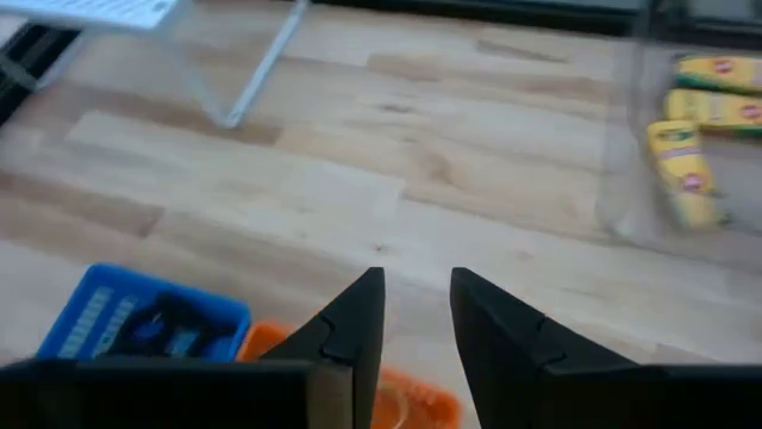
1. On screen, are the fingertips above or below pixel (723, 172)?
The fingertips appear below pixel (723, 172) in the picture.
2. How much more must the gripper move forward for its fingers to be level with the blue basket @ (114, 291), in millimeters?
Still 189 millimeters.
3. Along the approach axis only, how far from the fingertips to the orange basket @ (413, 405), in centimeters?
11 centimeters more.
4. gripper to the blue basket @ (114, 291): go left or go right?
Left, no doubt.
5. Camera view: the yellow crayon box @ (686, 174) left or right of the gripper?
The answer is right.
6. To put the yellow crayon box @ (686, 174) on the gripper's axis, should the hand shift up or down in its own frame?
Shift down.
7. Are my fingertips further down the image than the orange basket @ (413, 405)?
No.
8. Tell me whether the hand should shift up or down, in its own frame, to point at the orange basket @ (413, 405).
Shift down.
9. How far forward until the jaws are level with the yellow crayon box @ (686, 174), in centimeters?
22 centimeters.
